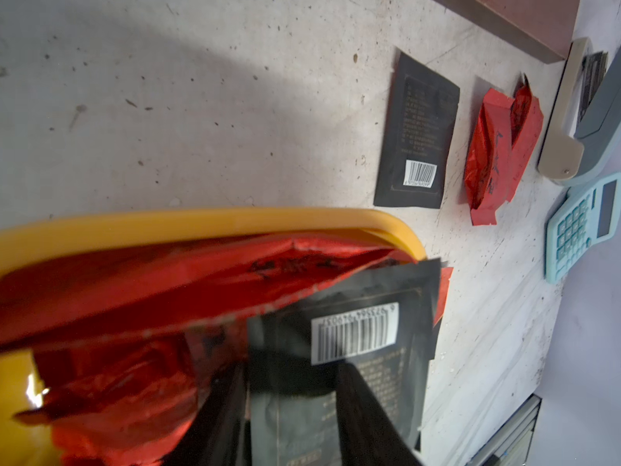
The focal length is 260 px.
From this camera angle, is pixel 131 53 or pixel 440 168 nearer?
pixel 131 53

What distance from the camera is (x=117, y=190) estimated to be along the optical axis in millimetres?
96

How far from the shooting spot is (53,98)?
0.268 ft

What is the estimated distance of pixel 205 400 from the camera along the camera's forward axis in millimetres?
78

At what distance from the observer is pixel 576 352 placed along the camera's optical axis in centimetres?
54.5

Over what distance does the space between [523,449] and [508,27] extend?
766mm

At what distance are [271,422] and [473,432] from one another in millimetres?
451

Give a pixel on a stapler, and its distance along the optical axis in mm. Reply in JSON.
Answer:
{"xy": [592, 109], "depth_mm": 302}

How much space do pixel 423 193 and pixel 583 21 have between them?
1.089ft

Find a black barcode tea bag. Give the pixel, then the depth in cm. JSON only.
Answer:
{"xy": [356, 334], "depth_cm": 8.9}

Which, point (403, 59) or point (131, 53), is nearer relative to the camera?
point (131, 53)

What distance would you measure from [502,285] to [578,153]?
15.8cm

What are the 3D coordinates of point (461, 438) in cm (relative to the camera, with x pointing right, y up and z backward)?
(20.4, -26.1, -37.2)

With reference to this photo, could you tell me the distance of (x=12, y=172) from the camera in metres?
0.079

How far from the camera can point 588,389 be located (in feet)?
1.770

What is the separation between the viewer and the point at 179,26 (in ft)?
0.321

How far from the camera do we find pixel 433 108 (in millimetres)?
190

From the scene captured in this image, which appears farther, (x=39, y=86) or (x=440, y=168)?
(x=440, y=168)

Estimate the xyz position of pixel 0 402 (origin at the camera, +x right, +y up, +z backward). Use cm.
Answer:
(-10.2, -5.2, -8.0)
